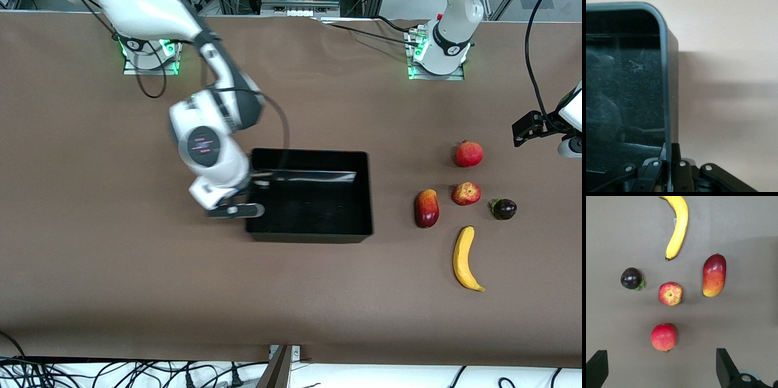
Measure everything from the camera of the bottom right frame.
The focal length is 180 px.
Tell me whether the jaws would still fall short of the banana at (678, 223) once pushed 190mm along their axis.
yes
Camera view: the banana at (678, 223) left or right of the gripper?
right
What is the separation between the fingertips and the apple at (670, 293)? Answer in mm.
339
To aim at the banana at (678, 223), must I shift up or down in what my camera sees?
up
